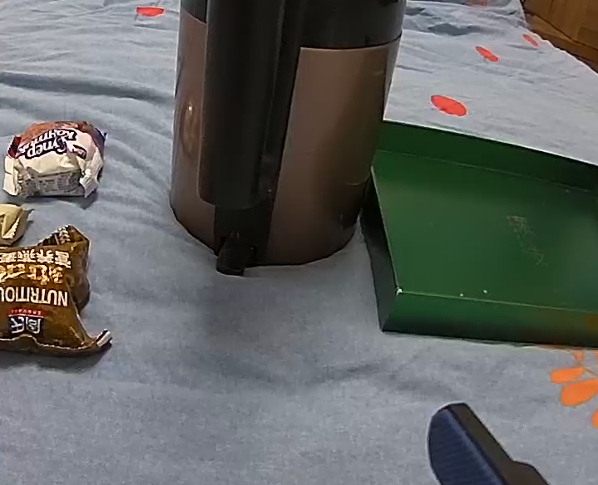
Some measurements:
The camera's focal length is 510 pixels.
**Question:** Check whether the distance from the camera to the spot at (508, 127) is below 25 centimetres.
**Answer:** No

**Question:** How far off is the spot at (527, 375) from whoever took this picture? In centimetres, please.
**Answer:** 29.0 centimetres

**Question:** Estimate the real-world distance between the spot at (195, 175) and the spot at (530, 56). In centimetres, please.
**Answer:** 79.4 centimetres

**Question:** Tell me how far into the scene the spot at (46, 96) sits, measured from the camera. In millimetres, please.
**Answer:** 447 millimetres

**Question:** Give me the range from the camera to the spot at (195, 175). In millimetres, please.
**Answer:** 325 millimetres

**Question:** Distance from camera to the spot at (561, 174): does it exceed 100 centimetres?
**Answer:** No

